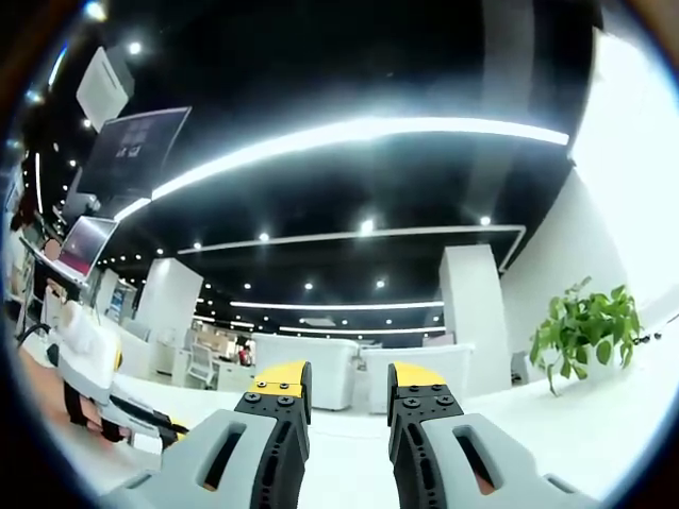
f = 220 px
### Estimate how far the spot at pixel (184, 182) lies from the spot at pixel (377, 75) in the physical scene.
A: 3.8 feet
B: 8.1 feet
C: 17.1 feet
B

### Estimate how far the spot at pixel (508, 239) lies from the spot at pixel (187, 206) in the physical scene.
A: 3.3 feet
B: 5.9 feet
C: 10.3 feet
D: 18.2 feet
D

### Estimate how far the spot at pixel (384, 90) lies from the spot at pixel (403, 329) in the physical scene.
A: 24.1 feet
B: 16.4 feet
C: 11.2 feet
B

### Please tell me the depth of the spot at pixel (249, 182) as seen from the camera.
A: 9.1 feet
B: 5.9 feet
A

